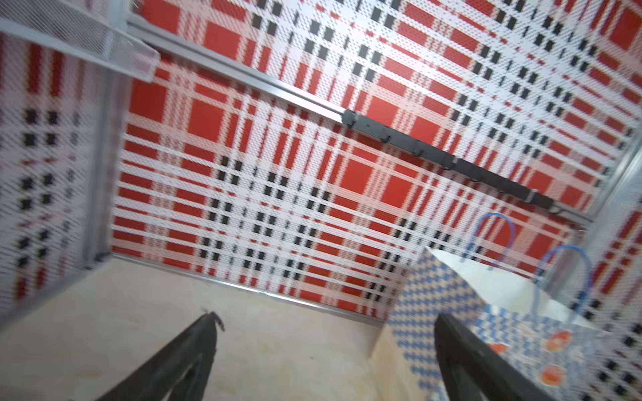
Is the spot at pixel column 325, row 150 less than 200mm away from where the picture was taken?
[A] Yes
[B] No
B
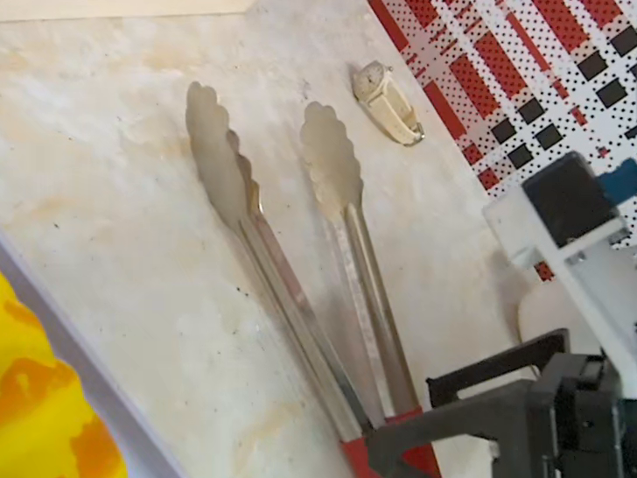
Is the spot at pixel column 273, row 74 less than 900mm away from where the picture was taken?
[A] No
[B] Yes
B
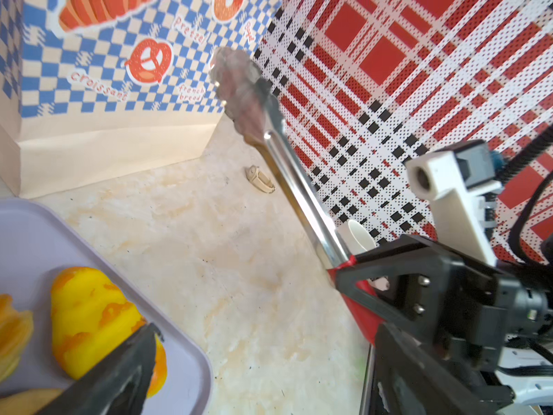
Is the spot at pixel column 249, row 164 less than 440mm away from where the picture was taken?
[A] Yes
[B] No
B
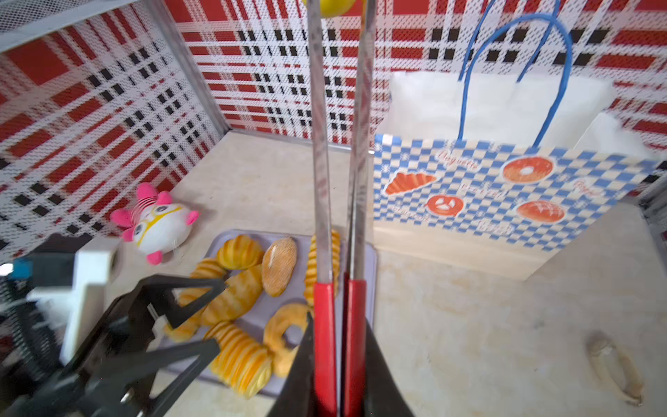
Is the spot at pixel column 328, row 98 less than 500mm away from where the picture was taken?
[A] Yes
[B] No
B
